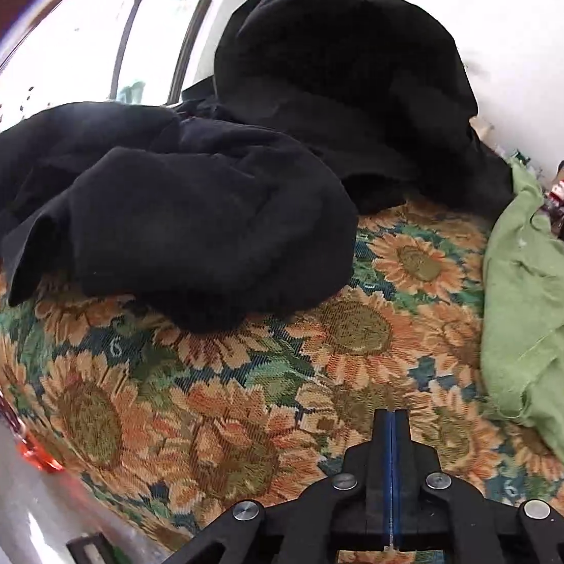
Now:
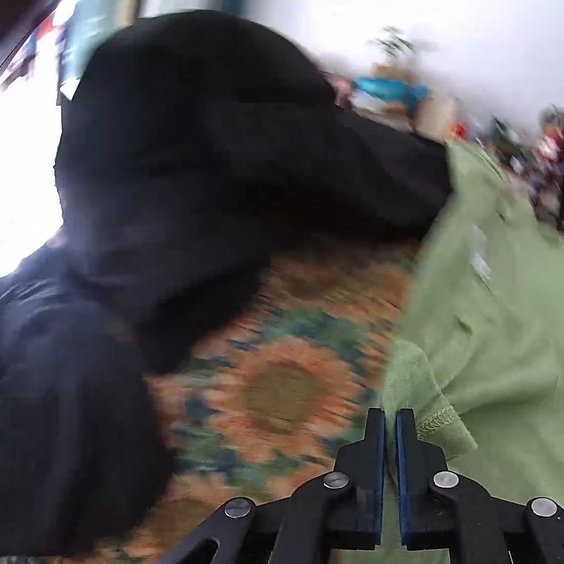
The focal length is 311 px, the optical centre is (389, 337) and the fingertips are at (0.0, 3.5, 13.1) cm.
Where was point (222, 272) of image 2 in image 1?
[390, 178]
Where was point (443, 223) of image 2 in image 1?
[510, 211]
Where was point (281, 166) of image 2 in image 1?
[443, 135]
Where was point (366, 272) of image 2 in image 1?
[456, 223]
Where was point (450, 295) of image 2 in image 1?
[508, 252]
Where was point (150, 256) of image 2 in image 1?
[334, 147]
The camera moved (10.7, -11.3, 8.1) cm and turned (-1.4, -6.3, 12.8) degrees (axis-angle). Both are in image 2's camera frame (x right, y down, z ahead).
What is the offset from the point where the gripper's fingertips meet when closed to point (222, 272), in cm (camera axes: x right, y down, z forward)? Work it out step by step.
Match in image 1: (390, 178)
Lens distortion: too large to triangulate
Depth ≈ 17.7 cm
Right of the camera ≈ -10.8 cm
Down from the camera ≈ -4.2 cm
Offset = (right, down, depth) - fingertips = (-10.8, -4.2, 17.7) - (0.0, 3.5, 13.1) = (-10.8, -7.7, 4.6) cm
Would closing now pinch that exact spot? no
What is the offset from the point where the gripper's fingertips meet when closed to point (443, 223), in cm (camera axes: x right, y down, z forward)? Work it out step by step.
Match in image 1: (510, 211)
Lens distortion: too large to triangulate
Depth ≈ 26.5 cm
Right of the camera ≈ 4.8 cm
Down from the camera ≈ -10.3 cm
Offset = (right, down, depth) - fingertips = (4.8, -10.3, 26.5) - (0.0, 3.5, 13.1) = (4.8, -13.8, 13.4) cm
Would closing now pinch that exact spot? no
